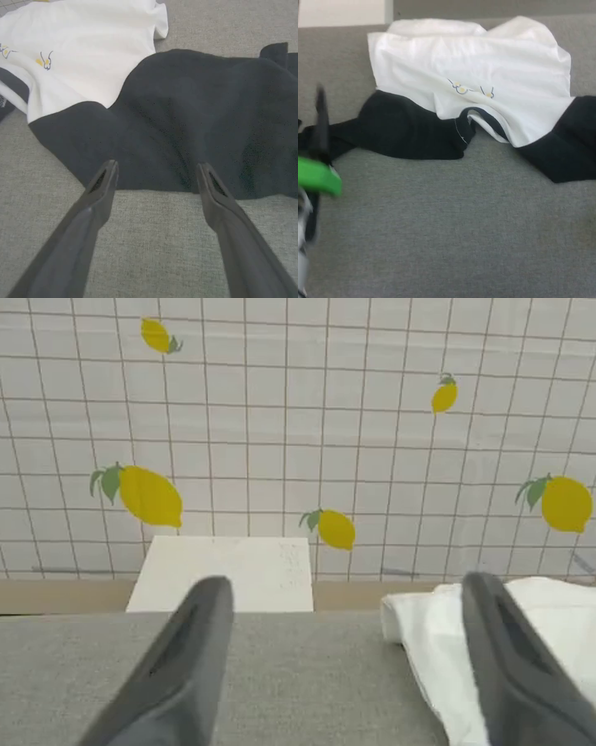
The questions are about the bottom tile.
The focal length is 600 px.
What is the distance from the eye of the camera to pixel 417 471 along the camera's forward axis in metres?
0.836

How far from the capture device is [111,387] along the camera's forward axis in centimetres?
76.9

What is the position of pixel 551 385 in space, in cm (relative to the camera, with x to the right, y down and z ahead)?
(33.0, -18.0, 78.4)

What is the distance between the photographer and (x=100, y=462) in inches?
32.07

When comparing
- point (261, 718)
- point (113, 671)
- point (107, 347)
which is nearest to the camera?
point (261, 718)

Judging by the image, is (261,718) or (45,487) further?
(45,487)

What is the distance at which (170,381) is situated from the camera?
2.521 ft

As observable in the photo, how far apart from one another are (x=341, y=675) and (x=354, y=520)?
0.575 meters

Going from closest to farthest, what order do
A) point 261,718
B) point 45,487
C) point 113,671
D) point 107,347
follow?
point 261,718 < point 113,671 < point 107,347 < point 45,487

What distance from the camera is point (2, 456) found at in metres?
0.806

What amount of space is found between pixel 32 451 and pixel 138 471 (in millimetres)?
136

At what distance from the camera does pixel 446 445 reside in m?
0.820

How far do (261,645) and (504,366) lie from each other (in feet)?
1.935

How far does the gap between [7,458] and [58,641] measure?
0.552m

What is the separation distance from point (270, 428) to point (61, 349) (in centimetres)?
27.0

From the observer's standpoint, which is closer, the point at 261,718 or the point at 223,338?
the point at 261,718

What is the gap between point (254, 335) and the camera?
74.6cm

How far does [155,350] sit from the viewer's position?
0.750m

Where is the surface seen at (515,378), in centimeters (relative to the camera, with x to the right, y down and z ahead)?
(28.1, -18.7, 78.0)

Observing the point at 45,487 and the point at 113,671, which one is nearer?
the point at 113,671

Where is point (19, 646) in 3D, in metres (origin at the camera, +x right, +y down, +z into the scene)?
(-0.155, 0.069, 0.335)

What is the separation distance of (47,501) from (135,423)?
0.174 meters

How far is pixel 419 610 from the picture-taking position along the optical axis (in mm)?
329
